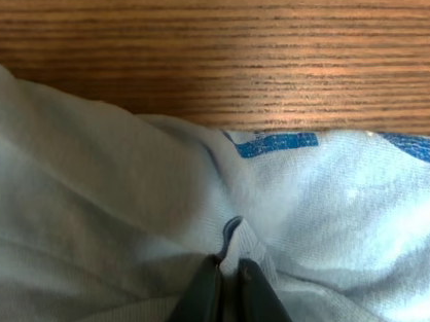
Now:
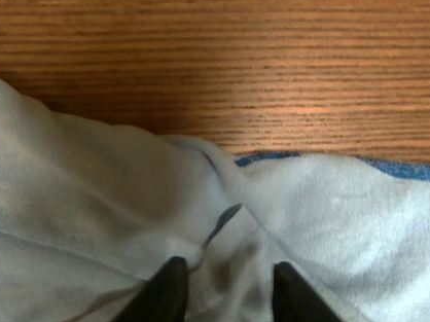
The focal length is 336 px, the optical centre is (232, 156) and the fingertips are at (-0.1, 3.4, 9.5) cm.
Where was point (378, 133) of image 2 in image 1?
[408, 99]
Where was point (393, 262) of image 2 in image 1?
[420, 260]
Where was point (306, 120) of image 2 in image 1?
[323, 84]
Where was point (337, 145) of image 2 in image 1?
[360, 114]
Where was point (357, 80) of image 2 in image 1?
[385, 35]
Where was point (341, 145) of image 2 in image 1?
[364, 114]
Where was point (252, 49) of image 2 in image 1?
out of view
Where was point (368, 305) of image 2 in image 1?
[394, 311]
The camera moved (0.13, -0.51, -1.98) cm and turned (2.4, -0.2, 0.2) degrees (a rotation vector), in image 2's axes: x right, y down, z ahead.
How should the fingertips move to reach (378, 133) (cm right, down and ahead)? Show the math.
In image 1: (408, 99)
Lens distortion: small
Corrected for the turn = (408, 99) rotated by (-2.4, 0.2, -0.2) degrees = (408, 113)
Shift in x = 408 - 378 = 30 px
Pixels from centre = 408 - 232 = 176 px
Depth = (focal length * move right - pixels from centre * move ahead) / shift = (336 * 0.13 - 176 * (-1.98)) / 30 = (43.68 - (-348.48)) / 30 = 392.16 / 30 = 13.1 cm
Right of the camera = (x - centre x) * depth / focal length = (378 - 232) * 13.1 / 336 = 5.7 cm
Down from the camera = (y - centre y) * depth / focal length = (133 - 156) * 13.1 / 336 = -0.9 cm
Offset = (right, down, depth) - fingertips = (5.7, -0.9, 13.1) - (-0.1, 3.4, 9.5) = (5.8, -4.3, 3.6) cm
Would closing now pinch that exact spot? no
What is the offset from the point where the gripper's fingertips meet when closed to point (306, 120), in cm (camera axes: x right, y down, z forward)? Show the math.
In image 1: (323, 84)
Lens distortion: small
Corrected for the turn = (323, 84) rotated by (-2.4, 0.2, -0.2) degrees = (323, 98)
Shift in y = 98 - 120 = -22 px
Pixels from centre = 98 - 156 = -58 px
Depth = (focal length * move down - pixels from centre * move ahead) / shift = (336 * (-0.51) - (-58) * (-1.98)) / (-22) = (-171.36 - 114.84) / (-22) = -286.2 / (-22) = 13.0 cm
Right of the camera = (x - centre x) * depth / focal length = (306 - 232) * 13.0 / 336 = 2.9 cm
Down from the camera = (y - centre y) * depth / focal length = (120 - 156) * 13.0 / 336 = -1.4 cm
Offset = (right, down, depth) - fingertips = (2.9, -1.4, 13.0) - (-0.1, 3.4, 9.5) = (3.0, -4.8, 3.5) cm
Would closing now pinch that exact spot? no
